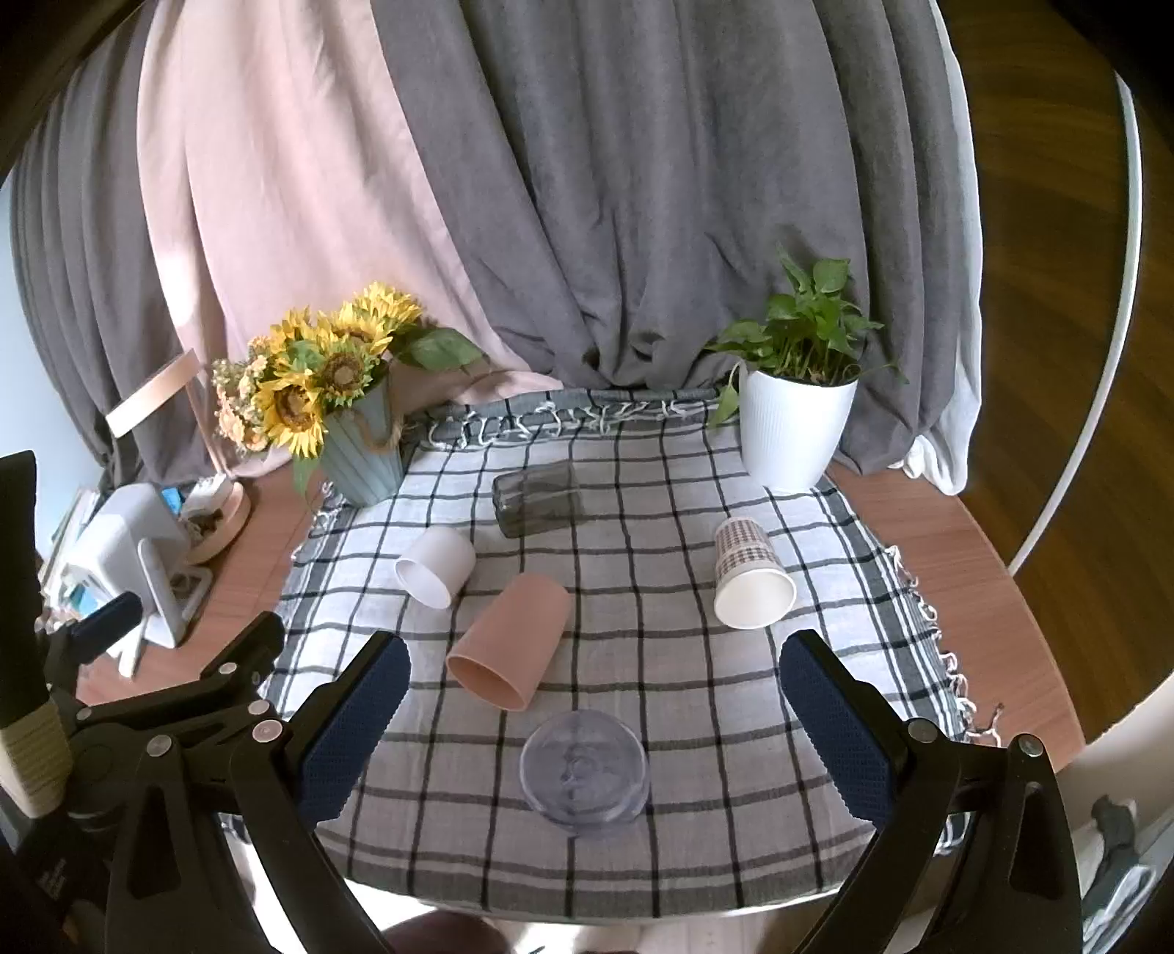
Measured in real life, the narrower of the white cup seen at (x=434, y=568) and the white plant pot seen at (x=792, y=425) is the white cup.
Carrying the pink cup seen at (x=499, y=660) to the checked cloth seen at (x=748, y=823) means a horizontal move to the right in the frame.
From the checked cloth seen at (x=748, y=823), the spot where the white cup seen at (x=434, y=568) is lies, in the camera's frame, 26.0 cm to the left, 17.2 cm up and 14.4 cm forward.
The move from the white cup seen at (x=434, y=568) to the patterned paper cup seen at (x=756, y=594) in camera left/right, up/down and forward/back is 28.6 cm to the right, 1.8 cm down and 3.5 cm back.
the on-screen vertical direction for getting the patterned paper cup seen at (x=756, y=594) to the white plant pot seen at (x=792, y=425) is up
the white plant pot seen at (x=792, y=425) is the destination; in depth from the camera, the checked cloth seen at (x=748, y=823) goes farther
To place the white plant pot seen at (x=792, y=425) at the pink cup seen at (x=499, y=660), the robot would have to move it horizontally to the left in the image.
